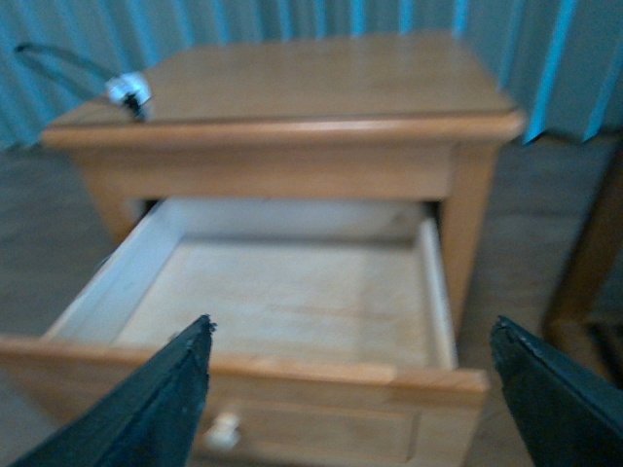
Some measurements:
**After the wrist spins the camera 360 degrees about its viewing axis, where does the charger appear, left or right?**
Left.

**Dragging the mouse pointer from the charger to the round pale knob in this image, which way would it move, right or left?**
Right.

**If this photo were mirrored horizontally, on which side of the gripper would the round pale knob appear, left or right?**
Right.

